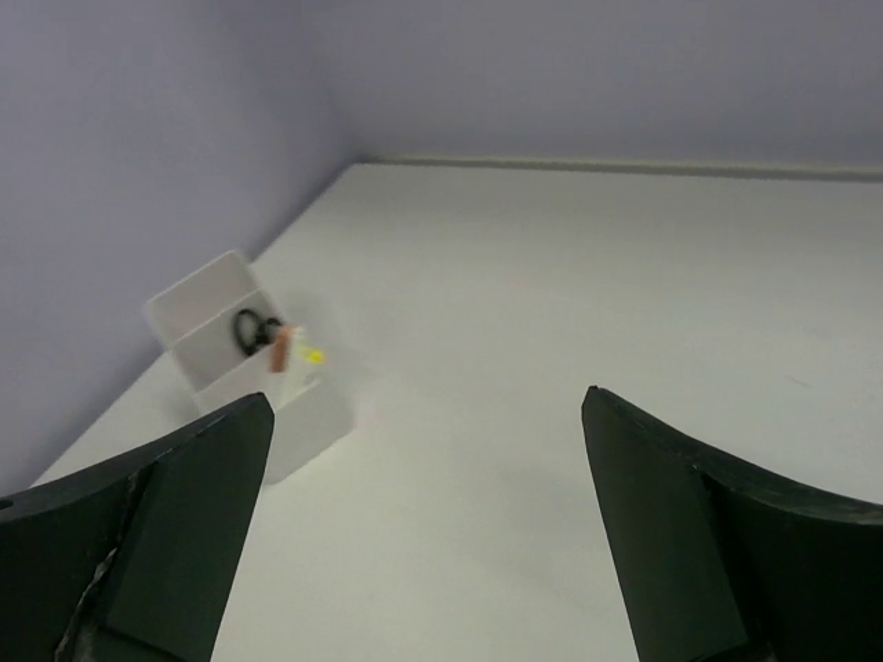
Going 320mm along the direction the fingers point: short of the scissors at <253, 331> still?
no
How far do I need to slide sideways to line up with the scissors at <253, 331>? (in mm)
left 164
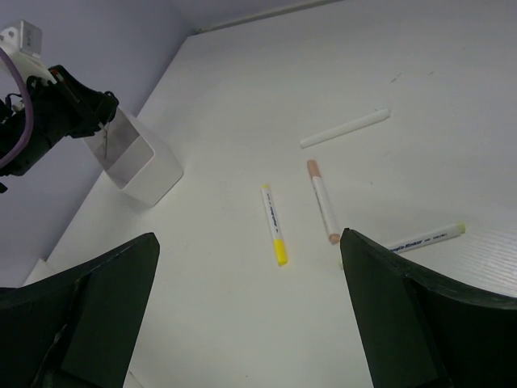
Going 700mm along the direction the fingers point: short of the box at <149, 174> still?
no
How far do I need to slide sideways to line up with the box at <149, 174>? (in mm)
left 182
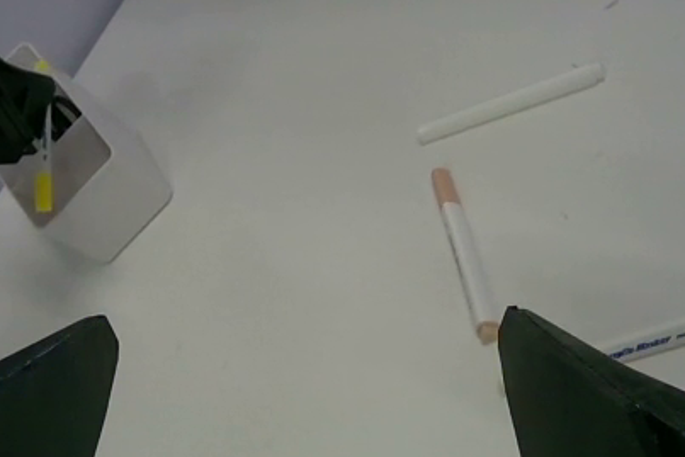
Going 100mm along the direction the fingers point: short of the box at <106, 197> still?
yes
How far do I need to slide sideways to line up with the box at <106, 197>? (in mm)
left 176
